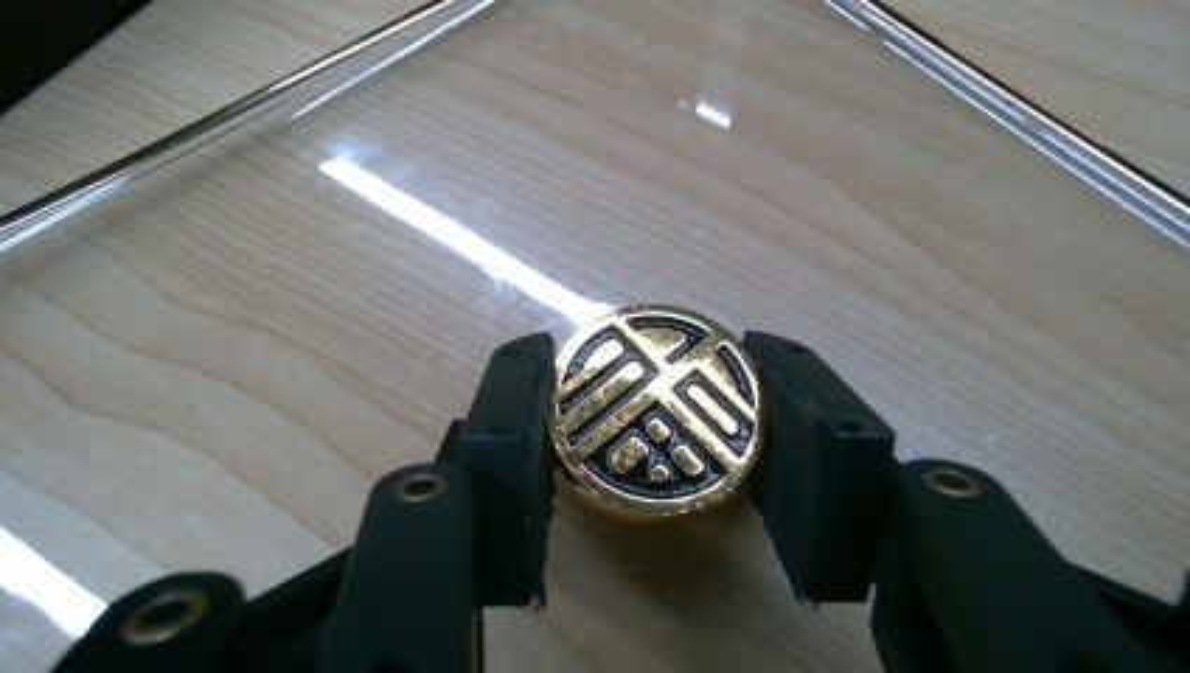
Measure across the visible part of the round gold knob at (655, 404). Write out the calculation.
Physical size ≈ 3.1 cm
Endpoints: (655, 307), (655, 517)
Apparent size = 517 - 307 = 210 px
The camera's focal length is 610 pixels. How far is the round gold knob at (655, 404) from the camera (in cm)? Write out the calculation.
Distance from the camera = focal length · physical size / apparent size = 610 · 3.1 / 210 = 9.0 cm
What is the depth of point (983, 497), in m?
0.063
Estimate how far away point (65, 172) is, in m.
0.151
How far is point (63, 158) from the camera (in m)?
0.152
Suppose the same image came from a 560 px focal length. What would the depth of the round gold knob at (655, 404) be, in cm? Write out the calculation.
Distance from the camera = focal length · physical size / apparent size = 560 · 3.1 / 210 = 8.3 cm
